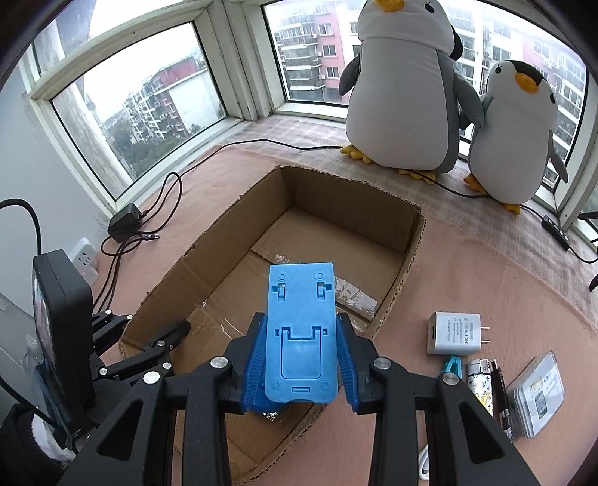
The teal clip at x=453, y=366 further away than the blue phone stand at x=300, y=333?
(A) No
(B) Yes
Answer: (B) Yes
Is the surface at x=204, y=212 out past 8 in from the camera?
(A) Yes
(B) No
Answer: (A) Yes
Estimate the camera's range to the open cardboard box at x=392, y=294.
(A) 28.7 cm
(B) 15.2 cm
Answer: (B) 15.2 cm
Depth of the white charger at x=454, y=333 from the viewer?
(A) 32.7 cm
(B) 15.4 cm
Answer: (B) 15.4 cm
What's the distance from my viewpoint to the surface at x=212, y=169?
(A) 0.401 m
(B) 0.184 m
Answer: (A) 0.401 m
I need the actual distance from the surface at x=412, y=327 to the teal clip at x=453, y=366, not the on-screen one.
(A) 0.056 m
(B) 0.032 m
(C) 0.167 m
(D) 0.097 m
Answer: (A) 0.056 m
